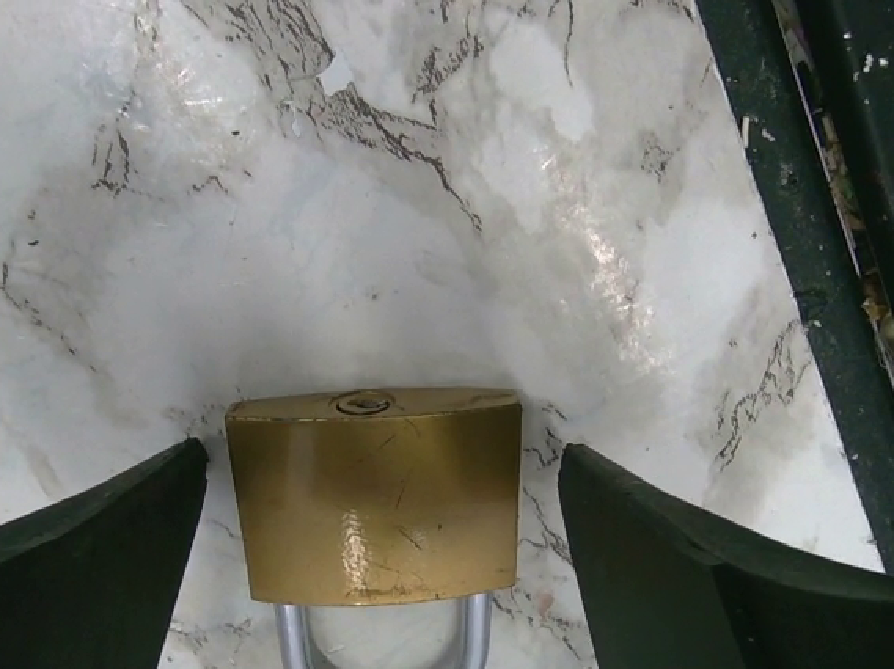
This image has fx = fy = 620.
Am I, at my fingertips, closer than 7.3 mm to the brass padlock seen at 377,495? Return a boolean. false
